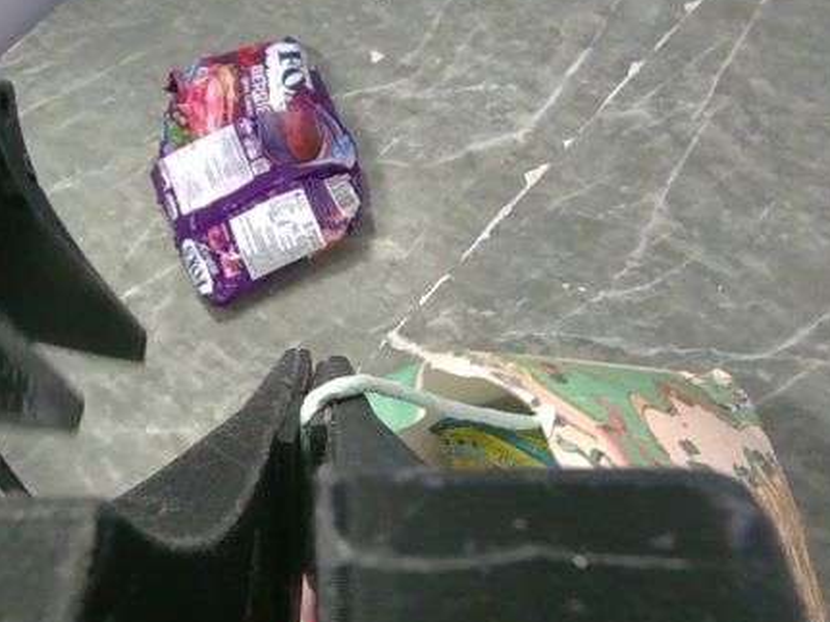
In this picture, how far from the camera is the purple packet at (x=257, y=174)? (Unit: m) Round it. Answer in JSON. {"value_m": 0.57}
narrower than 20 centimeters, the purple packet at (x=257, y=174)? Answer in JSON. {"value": true}
